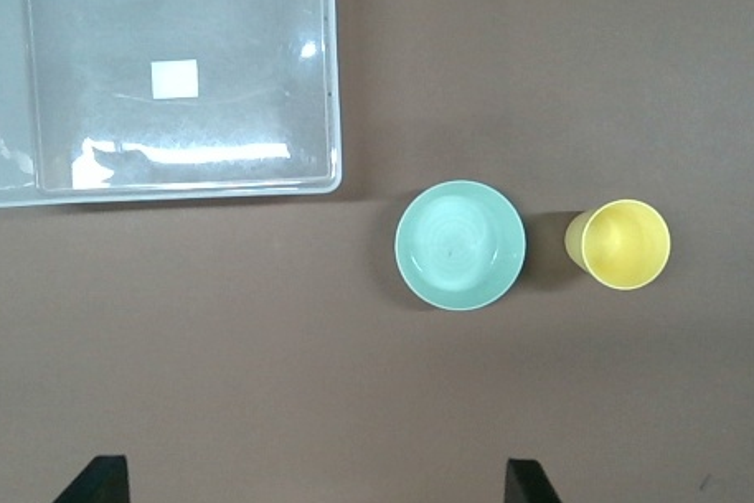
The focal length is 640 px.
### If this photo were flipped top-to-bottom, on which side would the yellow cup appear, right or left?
right

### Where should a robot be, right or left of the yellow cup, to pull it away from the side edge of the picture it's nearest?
left

